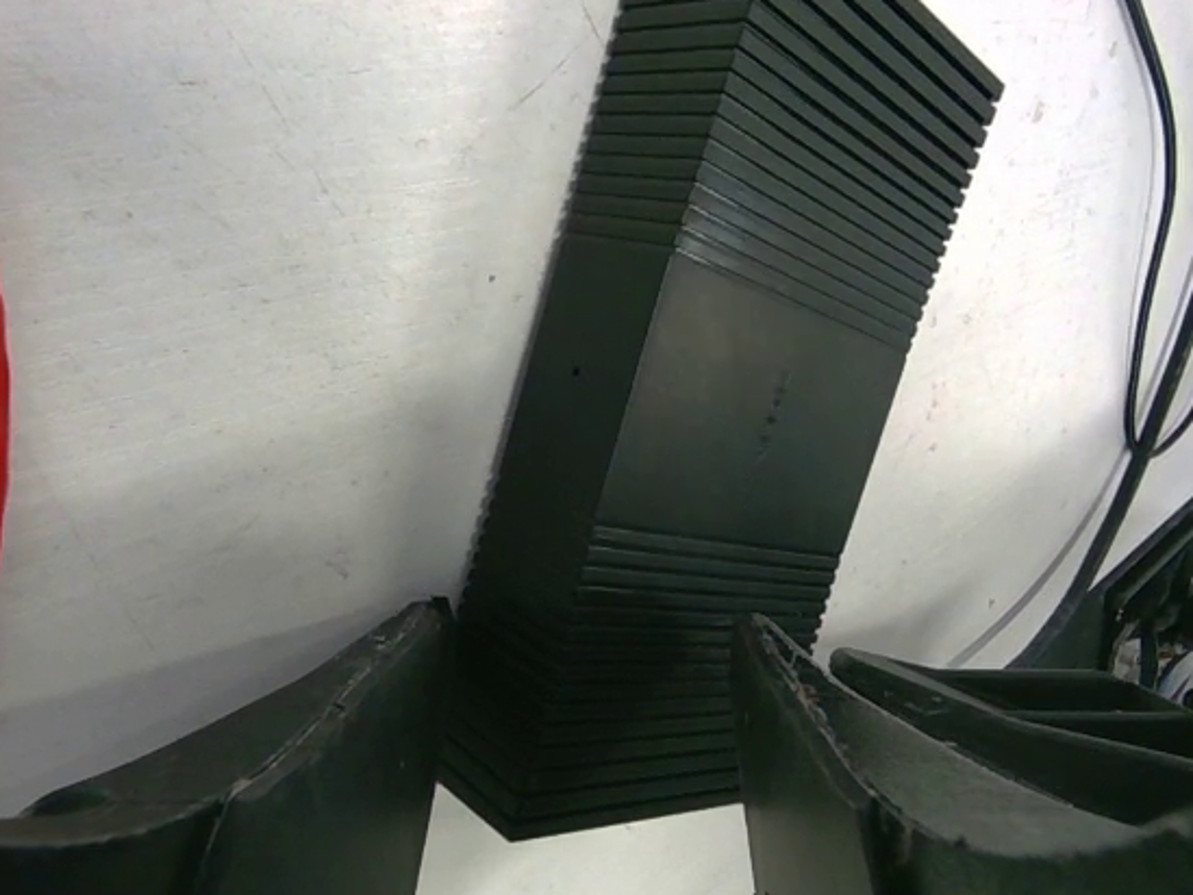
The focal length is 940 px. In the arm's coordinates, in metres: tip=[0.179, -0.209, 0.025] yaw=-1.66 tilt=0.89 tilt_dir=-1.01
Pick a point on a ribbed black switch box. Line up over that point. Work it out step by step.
Ribbed black switch box: at (794, 107)
Where the gripper would land: (586, 626)
Error right in the picture ≈ 0.034 m
Error up in the picture ≈ 0.075 m
Picture right, in the arm's axes = (cos(yaw), sin(yaw)) = (cos(-1.66), sin(-1.66)) = (-0.089, -0.996)
Picture up, in the arm's axes = (-sin(yaw), cos(yaw)) = (0.996, -0.089)
Move = error right × picture right + error up × picture up = 0.034 × (-0.089, -0.996) + 0.075 × (0.996, -0.089) = (0.072, -0.041) m
Target = tip + move = (0.179, -0.209) + (0.072, -0.041) = (0.251, -0.250) m
Length of the move = √(0.072² + (-0.041)²) = 0.083 m
Lined up to begin with (within 0.02 m)? 0.083 ≥ 0.02, so no
